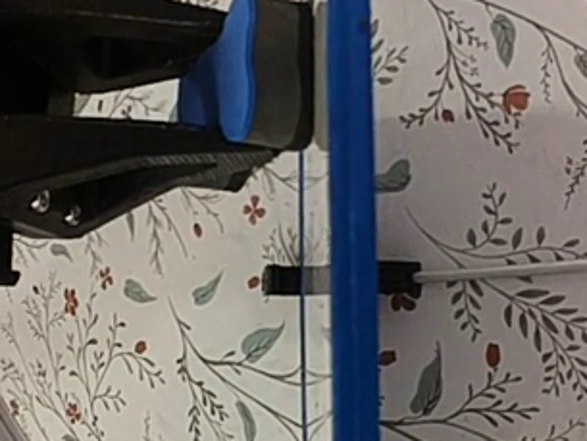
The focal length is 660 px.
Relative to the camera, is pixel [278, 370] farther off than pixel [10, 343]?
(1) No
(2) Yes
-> 1
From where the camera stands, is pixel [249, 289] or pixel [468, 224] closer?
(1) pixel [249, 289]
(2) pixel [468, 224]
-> 2
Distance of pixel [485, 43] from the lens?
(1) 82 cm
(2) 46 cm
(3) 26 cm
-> 3
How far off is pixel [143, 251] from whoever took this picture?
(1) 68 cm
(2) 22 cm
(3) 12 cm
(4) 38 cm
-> 4
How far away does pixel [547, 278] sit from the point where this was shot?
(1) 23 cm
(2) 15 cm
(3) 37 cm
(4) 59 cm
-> 1
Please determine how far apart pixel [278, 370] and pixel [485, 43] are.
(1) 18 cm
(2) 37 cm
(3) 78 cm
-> 1
